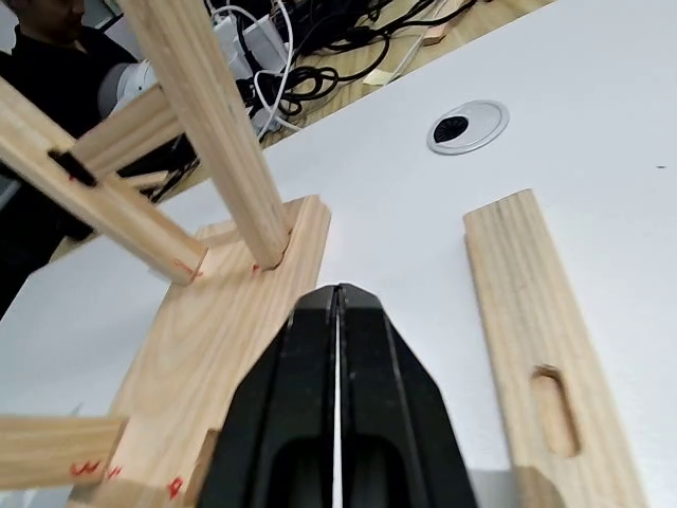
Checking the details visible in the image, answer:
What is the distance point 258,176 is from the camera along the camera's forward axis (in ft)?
0.662

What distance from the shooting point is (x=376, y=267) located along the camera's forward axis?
217 mm

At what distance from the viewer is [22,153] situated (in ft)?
0.618

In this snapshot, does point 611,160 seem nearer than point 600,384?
No

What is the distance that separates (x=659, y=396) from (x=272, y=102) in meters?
0.444

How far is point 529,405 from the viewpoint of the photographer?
0.413ft

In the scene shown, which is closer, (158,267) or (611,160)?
(611,160)

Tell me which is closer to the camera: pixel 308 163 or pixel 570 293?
pixel 570 293

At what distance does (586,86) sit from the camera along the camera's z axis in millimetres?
213

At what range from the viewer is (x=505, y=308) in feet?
0.496

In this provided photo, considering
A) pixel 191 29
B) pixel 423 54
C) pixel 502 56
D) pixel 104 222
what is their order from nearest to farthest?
pixel 191 29, pixel 104 222, pixel 502 56, pixel 423 54

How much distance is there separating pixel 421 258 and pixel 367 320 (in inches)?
5.45

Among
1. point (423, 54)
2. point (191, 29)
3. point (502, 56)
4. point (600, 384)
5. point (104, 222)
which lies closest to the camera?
point (600, 384)

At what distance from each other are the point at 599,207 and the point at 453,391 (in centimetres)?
12.4

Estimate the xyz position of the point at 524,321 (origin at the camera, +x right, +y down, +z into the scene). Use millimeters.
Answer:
(83, 21, 144)

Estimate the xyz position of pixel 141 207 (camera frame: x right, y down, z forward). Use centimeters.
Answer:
(-14.9, -5.0, 24.4)

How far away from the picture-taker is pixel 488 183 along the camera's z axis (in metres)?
0.210

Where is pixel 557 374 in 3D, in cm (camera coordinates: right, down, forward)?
(8.7, 4.0, 12.7)

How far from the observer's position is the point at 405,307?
0.626 feet

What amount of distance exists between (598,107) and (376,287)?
180 mm

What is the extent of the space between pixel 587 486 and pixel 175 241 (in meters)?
0.283

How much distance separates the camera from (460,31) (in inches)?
13.61

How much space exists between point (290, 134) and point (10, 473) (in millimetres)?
385
